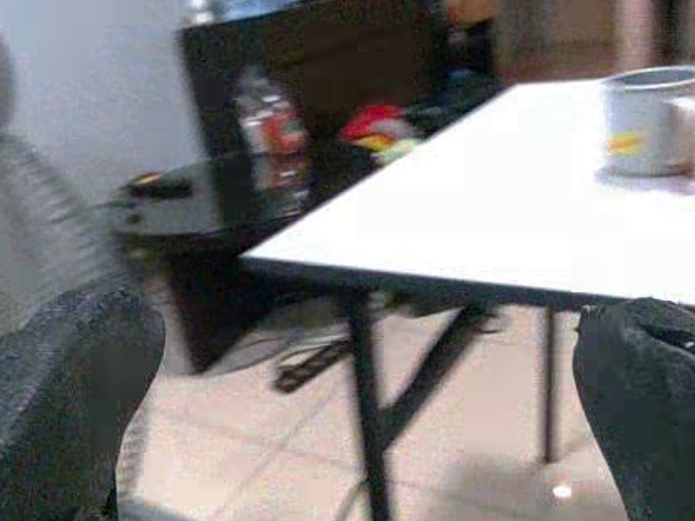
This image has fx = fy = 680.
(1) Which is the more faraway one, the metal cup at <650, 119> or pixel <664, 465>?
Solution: the metal cup at <650, 119>
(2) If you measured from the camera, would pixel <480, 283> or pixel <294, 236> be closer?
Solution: pixel <480, 283>
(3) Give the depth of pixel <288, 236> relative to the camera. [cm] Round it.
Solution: 62 cm
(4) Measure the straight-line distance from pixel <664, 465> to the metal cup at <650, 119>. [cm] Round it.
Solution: 55 cm
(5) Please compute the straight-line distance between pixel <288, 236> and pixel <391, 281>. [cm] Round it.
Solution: 15 cm
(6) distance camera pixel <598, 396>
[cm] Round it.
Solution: 9 cm
